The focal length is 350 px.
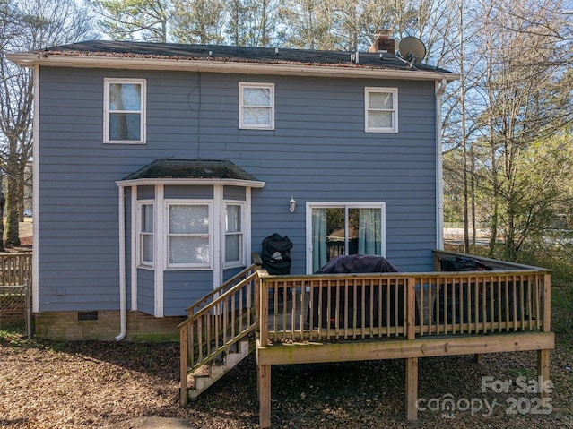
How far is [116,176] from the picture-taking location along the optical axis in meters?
7.12

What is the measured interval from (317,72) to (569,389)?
23.0 feet

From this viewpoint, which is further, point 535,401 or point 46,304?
point 46,304

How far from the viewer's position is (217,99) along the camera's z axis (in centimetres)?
743

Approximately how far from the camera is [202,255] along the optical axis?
21.9ft

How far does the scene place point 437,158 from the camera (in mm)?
7945

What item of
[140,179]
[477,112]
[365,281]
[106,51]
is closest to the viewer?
[365,281]

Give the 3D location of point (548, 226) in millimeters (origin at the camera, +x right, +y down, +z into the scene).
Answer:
(7154, 319, 9655)

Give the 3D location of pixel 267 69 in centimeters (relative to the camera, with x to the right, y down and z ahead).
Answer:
(-39, -300, 730)

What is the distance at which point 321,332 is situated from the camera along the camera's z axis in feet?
15.2

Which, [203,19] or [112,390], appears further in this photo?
[203,19]

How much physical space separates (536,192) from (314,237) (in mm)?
6810

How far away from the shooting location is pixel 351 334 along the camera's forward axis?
15.3 feet

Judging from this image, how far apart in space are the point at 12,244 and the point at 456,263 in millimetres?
18161

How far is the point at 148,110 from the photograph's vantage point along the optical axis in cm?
725

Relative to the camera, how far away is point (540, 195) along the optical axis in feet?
32.0

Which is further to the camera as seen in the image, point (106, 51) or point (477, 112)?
point (477, 112)

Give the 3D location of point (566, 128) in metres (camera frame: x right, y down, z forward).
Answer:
(7.50, -2.31, 9.47)

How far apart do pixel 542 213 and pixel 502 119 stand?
456 centimetres

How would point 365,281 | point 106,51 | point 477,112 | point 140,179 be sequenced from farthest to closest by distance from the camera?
point 477,112, point 106,51, point 140,179, point 365,281

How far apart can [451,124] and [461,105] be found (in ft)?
3.02

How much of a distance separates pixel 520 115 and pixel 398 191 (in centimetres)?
790

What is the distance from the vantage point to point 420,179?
311 inches
